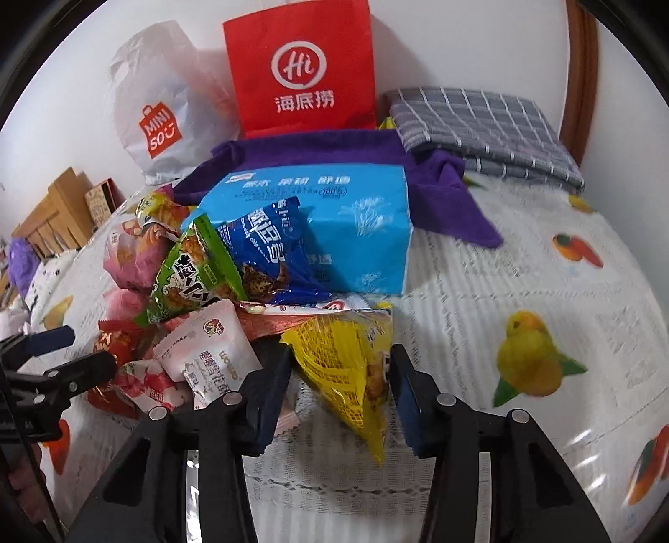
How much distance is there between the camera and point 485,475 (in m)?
0.084

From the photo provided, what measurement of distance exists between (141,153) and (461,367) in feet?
1.922

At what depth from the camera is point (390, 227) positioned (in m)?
0.133

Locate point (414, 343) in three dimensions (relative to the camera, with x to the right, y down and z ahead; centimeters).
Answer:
(4.3, 3.4, 14.4)

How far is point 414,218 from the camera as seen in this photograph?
0.215m

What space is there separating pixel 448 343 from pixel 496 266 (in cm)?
8.9

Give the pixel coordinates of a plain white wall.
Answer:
(460, 45)

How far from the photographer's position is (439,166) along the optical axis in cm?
24.7

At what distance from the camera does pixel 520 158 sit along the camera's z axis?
26.4 centimetres

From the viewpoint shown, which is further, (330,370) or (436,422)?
(330,370)

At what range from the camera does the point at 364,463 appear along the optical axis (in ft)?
0.320

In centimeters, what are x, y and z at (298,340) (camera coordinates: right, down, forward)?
(-1.7, 2.3, 10.5)

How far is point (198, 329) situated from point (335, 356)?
7.3cm

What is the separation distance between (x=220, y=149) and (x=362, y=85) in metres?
0.255

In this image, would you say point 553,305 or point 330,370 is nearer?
point 330,370

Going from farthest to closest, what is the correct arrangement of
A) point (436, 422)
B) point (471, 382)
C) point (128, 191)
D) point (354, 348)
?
point (128, 191)
point (471, 382)
point (354, 348)
point (436, 422)

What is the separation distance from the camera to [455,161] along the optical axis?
0.235 meters

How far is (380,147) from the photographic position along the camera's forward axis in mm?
341
